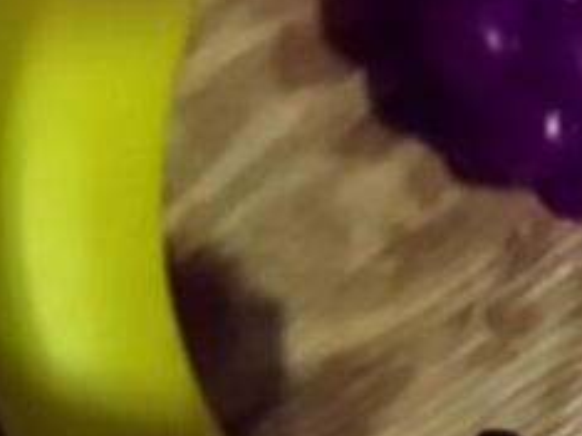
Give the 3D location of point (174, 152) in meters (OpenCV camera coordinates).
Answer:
(-0.022, -0.013, 0.184)

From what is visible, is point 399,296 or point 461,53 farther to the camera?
point 399,296

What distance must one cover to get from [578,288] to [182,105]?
106 mm

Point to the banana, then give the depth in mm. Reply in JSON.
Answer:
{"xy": [73, 241], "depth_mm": 145}

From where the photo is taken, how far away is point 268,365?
0.197 metres

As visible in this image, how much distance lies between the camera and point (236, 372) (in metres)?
0.194

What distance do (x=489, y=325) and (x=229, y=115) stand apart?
3.11 inches

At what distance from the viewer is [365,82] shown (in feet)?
0.647

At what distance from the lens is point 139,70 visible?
0.151m

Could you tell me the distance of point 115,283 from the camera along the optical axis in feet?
0.490

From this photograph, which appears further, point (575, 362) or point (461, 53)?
point (575, 362)

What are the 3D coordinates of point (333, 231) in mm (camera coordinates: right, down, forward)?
(9, 3, 199)

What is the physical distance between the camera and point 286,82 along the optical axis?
0.191 m

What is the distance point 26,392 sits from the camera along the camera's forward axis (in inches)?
5.78

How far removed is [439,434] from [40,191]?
4.62 inches

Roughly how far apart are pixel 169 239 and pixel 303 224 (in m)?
0.028

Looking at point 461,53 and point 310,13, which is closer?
point 461,53

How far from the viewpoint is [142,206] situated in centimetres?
15.2
